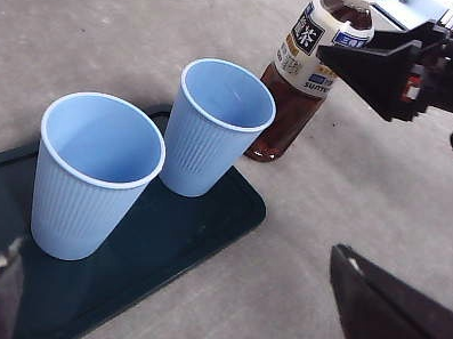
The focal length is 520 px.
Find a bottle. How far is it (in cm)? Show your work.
Pixel: (337, 17)
Edge pixels: (283, 42), (334, 80)
Apparent span = sqrt((334 - 283)^2 + (80 - 42)^2) = 64 px
Real span: about 5.9 cm
Distance = focal length * real span / apparent span = 520 * 5.9 / 64 = 47.9 cm
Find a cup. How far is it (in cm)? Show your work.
Pixel: (102, 146)
Edge pixels: (90, 254), (108, 95)
Apparent span = sqrt((108 - 90)^2 + (254 - 95)^2) = 160 px
Real span: about 12.1 cm
Distance = focal length * real span / apparent span = 520 * 12.1 / 160 = 39.3 cm
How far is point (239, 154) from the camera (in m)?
0.440
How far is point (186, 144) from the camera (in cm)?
43.0
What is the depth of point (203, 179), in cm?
45.9
